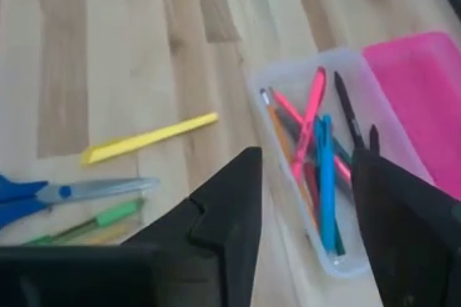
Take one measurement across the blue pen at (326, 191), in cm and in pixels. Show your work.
Actual size ≈ 13.1 cm
Opposite edges: (323, 116), (330, 251)
Size in the image = √((330 − 323)² + (251 − 116)²) = 135 px
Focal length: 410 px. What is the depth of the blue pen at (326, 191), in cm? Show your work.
Depth = focal length × actual size / size in the image = 410 × 13.1 / 135 = 39.8 cm
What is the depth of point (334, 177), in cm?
41.1
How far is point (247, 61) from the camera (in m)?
0.472
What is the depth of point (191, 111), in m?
0.429
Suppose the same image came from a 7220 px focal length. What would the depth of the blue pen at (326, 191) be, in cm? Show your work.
Depth = focal length × actual size / size in the image = 7220 × 13.1 / 135 = 700.6 cm
